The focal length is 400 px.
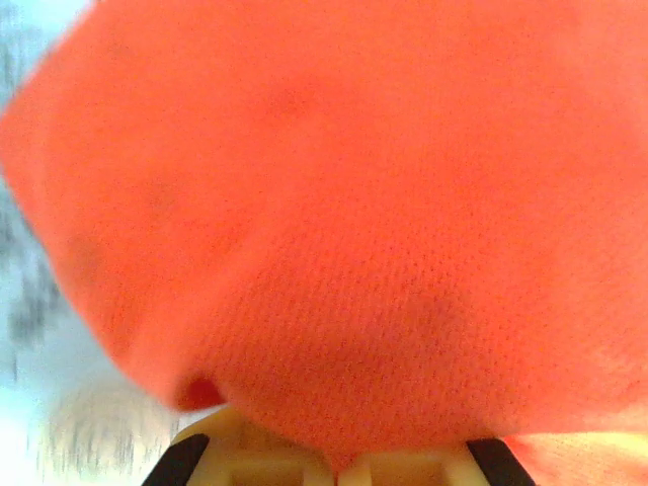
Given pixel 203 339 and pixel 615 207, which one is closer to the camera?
pixel 203 339

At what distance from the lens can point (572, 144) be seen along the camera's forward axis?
0.357 feet

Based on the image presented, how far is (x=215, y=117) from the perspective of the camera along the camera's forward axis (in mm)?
105

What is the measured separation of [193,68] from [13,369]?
0.091 meters

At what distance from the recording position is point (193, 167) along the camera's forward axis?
99 mm

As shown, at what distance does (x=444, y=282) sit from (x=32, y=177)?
10.4cm

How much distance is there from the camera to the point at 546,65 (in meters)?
0.120

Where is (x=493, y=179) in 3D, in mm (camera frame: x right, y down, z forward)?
(42, -16, 100)

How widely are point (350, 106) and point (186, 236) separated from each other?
0.055 m

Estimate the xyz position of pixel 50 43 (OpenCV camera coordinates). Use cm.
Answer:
(-7.5, -5.4, 10.6)

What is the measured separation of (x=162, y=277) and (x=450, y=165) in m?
0.075

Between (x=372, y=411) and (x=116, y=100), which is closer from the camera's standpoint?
(x=372, y=411)

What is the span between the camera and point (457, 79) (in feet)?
0.378

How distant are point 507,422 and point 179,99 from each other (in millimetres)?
107

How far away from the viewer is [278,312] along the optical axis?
0.072 m

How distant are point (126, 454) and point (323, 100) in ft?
0.363

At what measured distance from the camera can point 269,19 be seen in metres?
0.112

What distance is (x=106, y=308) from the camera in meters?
0.091

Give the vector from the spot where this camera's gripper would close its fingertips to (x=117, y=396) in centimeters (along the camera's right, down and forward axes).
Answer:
(-5.9, 0.7, 1.3)

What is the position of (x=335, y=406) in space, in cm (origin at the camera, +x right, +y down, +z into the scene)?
(0.1, 3.0, 7.1)

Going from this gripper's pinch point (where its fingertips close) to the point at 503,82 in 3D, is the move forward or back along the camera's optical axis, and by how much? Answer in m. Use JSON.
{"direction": "forward", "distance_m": 0.023}

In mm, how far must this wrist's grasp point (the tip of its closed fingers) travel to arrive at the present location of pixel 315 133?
64

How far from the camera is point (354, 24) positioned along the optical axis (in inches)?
4.54

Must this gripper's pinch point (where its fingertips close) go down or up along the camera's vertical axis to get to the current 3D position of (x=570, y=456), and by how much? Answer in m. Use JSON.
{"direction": "down", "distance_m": 0.025}

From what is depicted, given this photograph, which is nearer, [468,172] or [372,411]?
[372,411]
